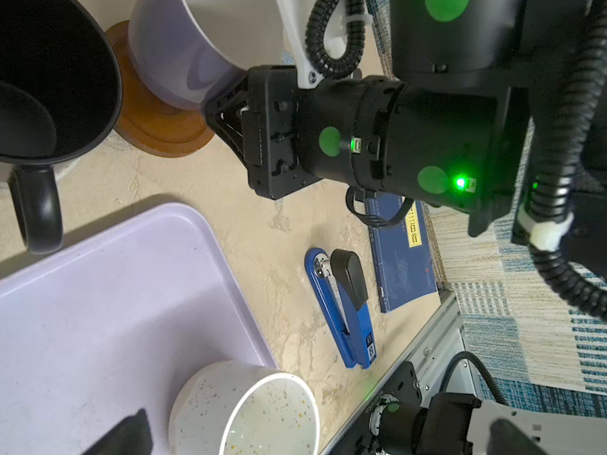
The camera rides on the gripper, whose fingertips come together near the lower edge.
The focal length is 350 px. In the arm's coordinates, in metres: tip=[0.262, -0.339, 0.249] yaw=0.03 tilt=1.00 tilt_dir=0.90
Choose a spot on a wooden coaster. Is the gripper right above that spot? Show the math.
Wooden coaster: pixel (168, 132)
Spot straight below the gripper: (97, 370)
Offset right in the picture ≈ 0.025 m
Offset up in the picture ≈ 0.180 m
Picture right, in the arm's axes = (cos(yaw), sin(yaw)) = (cos(0.03), sin(0.03)) = (1.000, 0.030)
Picture up, in the arm's axes = (-sin(yaw), cos(yaw)) = (-0.030, 1.000)
Move = offset right × picture right + offset up × picture up = 0.025 × (1.000, 0.030) + 0.180 × (-0.030, 1.000) = (0.020, 0.181) m
Target = tip + move = (0.262, -0.339) + (0.020, 0.181) = (0.282, -0.158) m
Length of the move = √(0.020² + 0.181²) = 0.182 m
Lined up (within 0.02 m)? 0.182 ≥ 0.02, so no
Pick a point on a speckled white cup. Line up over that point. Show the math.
Speckled white cup: pixel (217, 433)
Spot straight below the gripper: (97, 370)
Offset right in the picture ≈ 0.052 m
Offset up in the picture ≈ -0.034 m
Picture right, in the arm's axes = (cos(yaw), sin(yaw)) = (cos(0.03), sin(0.03)) = (1.000, 0.030)
Picture up, in the arm's axes = (-sin(yaw), cos(yaw)) = (-0.030, 1.000)
Move = offset right × picture right + offset up × picture up = 0.052 × (1.000, 0.030) + (-0.034) × (-0.030, 1.000) = (0.053, -0.032) m
Target = tip + move = (0.262, -0.339) + (0.053, -0.032) = (0.315, -0.371) m
Length of the move = √(0.053² + (-0.032)²) = 0.062 m
Lined up to begin with (within 0.02 m)? 0.062 ≥ 0.02, so no
